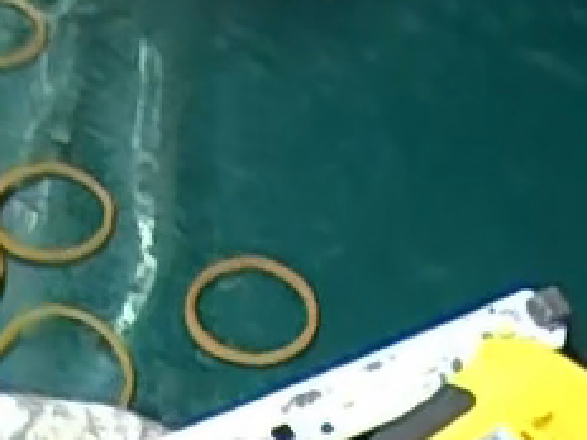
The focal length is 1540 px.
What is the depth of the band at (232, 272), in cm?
35.7
